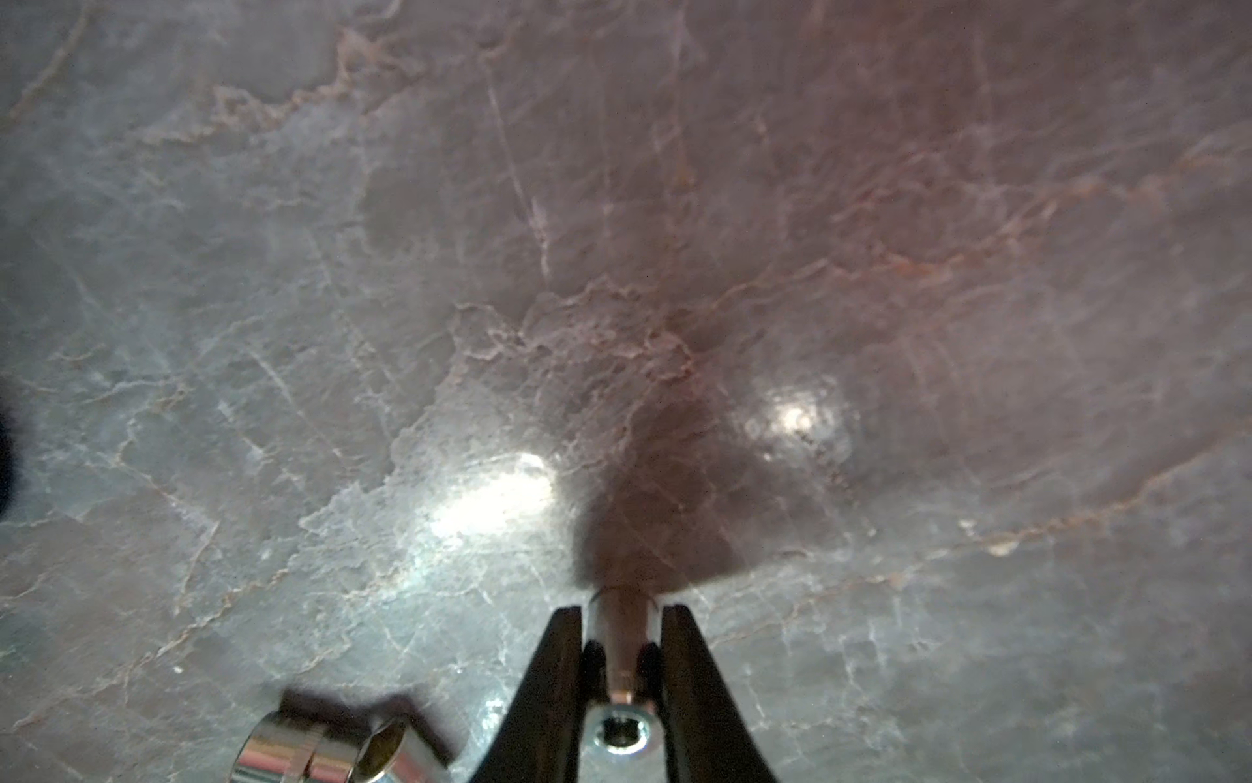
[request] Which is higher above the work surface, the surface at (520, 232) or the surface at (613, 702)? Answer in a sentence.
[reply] Of the surface at (520, 232) and the surface at (613, 702), the surface at (613, 702) is higher.
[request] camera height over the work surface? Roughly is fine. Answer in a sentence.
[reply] The lens's height over the work surface is 8 cm.
